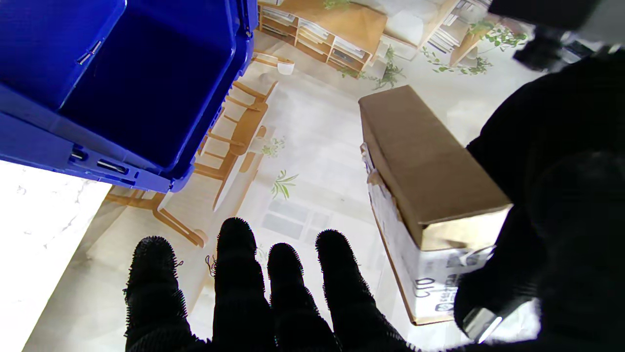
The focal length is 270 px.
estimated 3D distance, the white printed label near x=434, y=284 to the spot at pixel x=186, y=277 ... 23 in
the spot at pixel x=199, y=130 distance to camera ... 12 in
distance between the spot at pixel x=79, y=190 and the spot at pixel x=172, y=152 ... 7 in
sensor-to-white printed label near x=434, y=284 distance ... 5 in
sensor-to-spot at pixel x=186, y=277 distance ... 23 in
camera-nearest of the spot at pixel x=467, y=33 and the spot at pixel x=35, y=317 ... the spot at pixel x=35, y=317
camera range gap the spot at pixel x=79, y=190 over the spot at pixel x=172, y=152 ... 3 in
